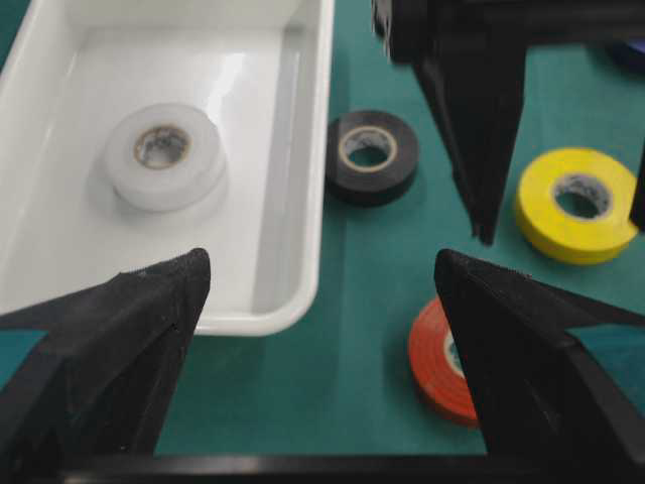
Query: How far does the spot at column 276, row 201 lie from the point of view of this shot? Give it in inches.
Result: It's roughly 16.5 in from the lens.
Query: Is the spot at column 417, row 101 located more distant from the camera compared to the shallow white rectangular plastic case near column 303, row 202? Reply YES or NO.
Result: YES
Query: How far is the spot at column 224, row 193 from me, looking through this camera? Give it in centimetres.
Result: It's roughly 42.4 cm from the lens.
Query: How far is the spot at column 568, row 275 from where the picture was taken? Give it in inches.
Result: Depth: 15.0 in.
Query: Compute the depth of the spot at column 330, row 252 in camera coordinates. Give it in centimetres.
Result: The spot at column 330, row 252 sits about 39.8 cm away.
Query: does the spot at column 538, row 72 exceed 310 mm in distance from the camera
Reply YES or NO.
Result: YES
